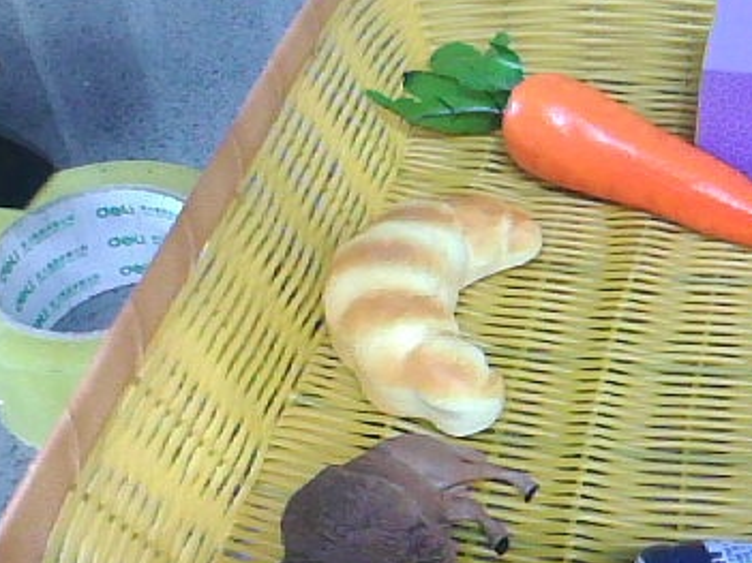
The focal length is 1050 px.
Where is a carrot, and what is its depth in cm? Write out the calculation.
Position in the image: (573, 138)
Endpoints: (583, 191), (622, 103)
Span in the image = √((622 - 583)² + (191 - 103)²) = 96 px
Actual span ≈ 3.9 cm
Depth = focal length × actual span / span in the image = 1050 × 3.9 / 96 = 42.7 cm
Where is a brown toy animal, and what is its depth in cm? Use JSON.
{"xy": [367, 525], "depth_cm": 31.4}
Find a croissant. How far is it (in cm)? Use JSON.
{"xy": [397, 279], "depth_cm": 36.9}
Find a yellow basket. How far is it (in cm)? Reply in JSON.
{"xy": [705, 386], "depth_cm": 39.0}
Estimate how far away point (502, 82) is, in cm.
45.1
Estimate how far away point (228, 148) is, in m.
0.36
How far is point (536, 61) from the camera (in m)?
0.50
